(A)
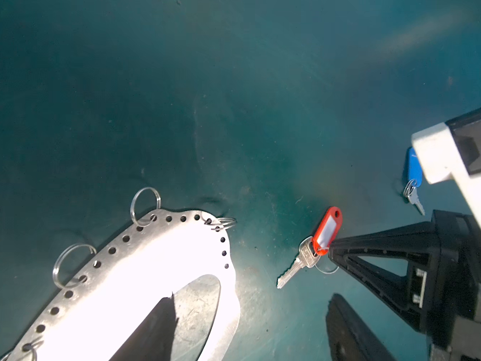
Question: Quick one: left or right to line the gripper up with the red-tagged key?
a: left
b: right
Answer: b

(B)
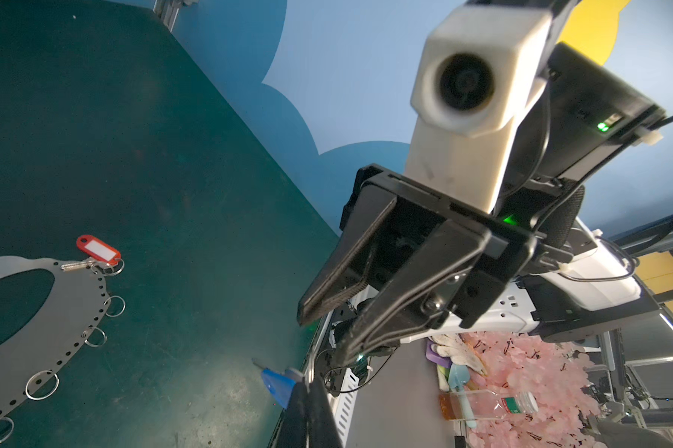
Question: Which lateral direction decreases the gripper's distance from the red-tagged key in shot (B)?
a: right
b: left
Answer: b

